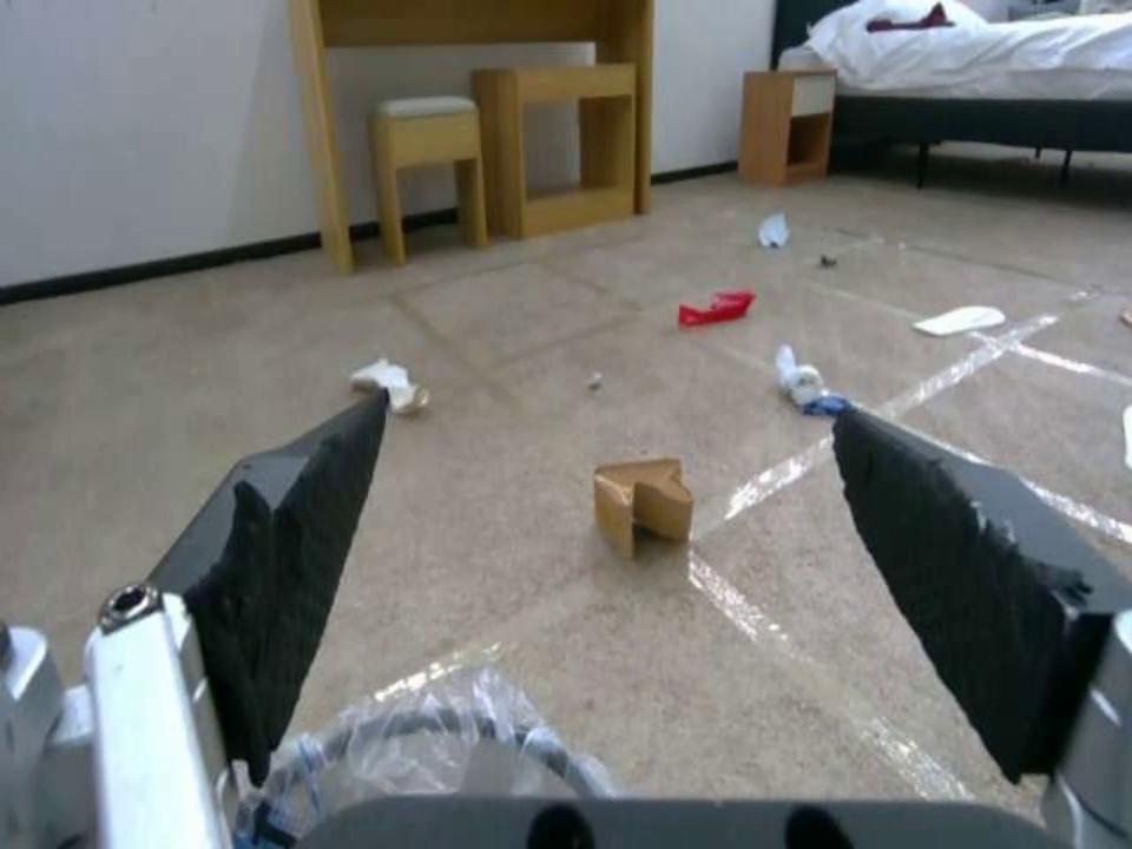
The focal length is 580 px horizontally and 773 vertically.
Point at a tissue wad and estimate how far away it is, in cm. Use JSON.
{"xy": [643, 493], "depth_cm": 80.7}
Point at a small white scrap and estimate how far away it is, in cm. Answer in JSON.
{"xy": [410, 399], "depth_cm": 117.2}
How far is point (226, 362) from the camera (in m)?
1.417
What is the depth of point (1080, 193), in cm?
268.2
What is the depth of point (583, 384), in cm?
126.0
